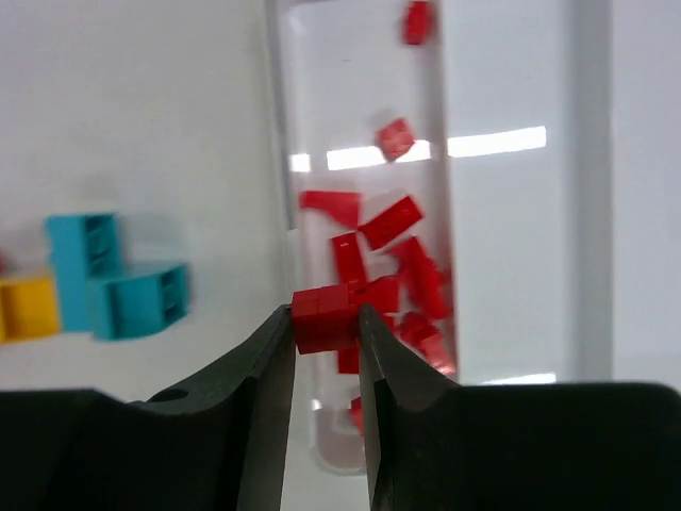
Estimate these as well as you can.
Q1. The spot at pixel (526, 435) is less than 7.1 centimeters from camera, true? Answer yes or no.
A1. yes

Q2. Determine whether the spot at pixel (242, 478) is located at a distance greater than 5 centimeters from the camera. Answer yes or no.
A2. yes

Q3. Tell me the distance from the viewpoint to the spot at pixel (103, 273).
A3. 22.9 centimeters

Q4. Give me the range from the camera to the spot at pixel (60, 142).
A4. 25.5 centimeters

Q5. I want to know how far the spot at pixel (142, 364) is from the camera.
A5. 27.3 centimeters

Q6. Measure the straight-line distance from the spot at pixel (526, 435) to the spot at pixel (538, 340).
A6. 23.9 centimeters

